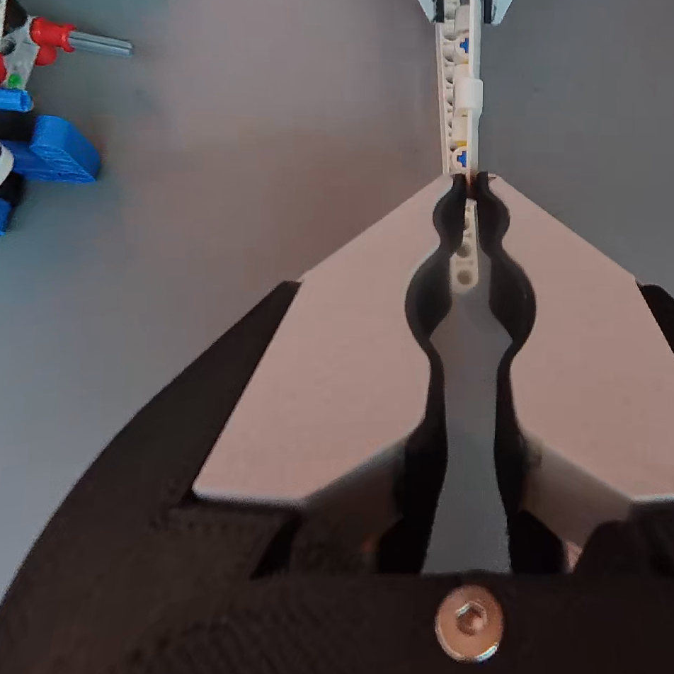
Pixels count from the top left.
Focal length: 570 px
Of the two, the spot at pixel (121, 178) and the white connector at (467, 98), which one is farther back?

spot at pixel (121, 178)

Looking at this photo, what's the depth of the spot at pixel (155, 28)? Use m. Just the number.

0.175

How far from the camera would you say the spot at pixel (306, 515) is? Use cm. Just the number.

7.0

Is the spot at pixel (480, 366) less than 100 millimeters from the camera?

No.

